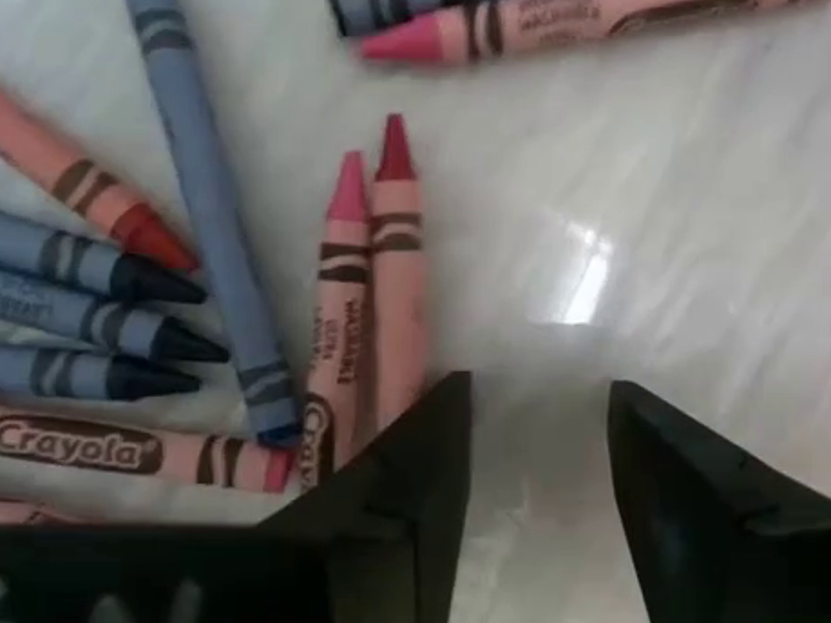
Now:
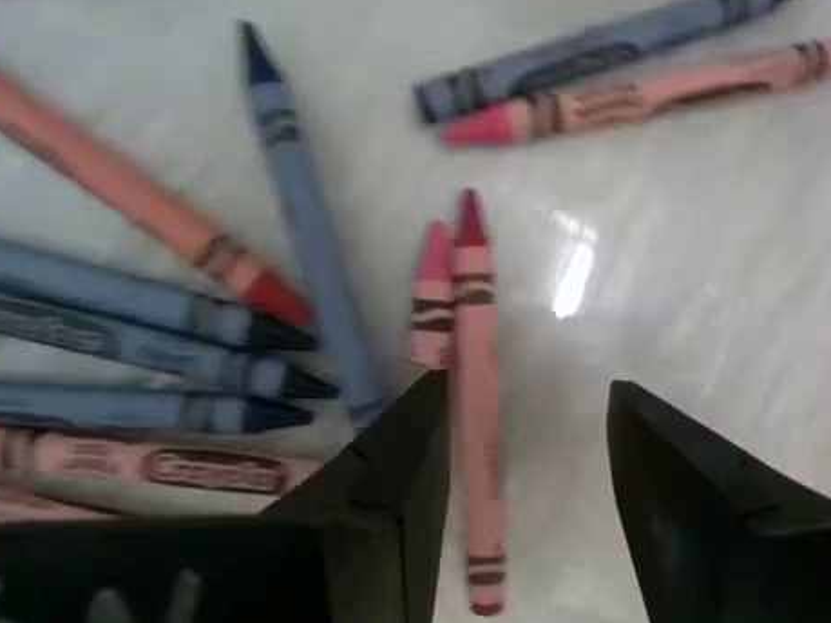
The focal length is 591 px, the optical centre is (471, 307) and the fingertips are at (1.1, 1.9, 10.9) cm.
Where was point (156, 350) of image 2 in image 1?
[3, 295]
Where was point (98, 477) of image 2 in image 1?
out of view
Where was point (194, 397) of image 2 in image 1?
[49, 354]
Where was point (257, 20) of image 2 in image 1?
out of view
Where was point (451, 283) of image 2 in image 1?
[368, 225]
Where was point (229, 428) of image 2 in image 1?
[90, 392]
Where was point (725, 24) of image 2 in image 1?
out of view
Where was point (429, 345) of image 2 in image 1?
[338, 298]
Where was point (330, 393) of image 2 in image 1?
[218, 356]
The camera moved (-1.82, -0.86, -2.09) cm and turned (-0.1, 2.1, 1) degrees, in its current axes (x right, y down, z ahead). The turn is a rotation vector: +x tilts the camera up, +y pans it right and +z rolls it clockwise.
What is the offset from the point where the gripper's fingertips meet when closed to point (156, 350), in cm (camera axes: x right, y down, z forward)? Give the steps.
Match in image 1: (3, 295)
Lens distortion: small
With the camera's turn undone = (3, 295) rotated by (0.1, -2.1, -1) degrees = (-33, 302)
Parallax in x = -33 − 156 = -189 px
Pixels from centre = -33 − 471 = -504 px
Depth = (focal length × move right − pixels from centre × move ahead) / parallax = (591 × (-1.82) − (-504) × (-2.09)) / (-189) = (-1075.62 − 1053.36) / (-189) = -2128.98 / (-189) = 11.3 cm
Right of the camera = (x − centre x) × depth / focal length = (156 − 471) × 11.3 / 591 = -6.0 cm
Down from the camera = (y − centre y) × depth / focal length = (350 − 307) × 11.3 / 591 = 0.8 cm
From the fingertips = (right, down, depth) − fingertips = (-6.0, 0.8, 11.3) − (1.1, 1.9, 10.9) = (-7.1, -1.1, 0.4) cm
Between the fingers? no
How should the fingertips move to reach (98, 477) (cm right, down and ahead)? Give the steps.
Match in image 1: out of view, so can't triangulate
Estimated depth ≈ 11.0 cm
Right of the camera = (x − centre x) × depth / focal length = (98 − 471) × 11.0 / 591 = -6.9 cm
Down from the camera = (y − centre y) × depth / focal length = (477 − 307) × 11.0 / 591 = 3.2 cm
From the fingertips = (right, down, depth) − fingertips = (-6.9, 3.2, 11.0) − (1.1, 1.9, 10.9) = (-8.0, 1.3, 0.1) cm
Between the fingers? no
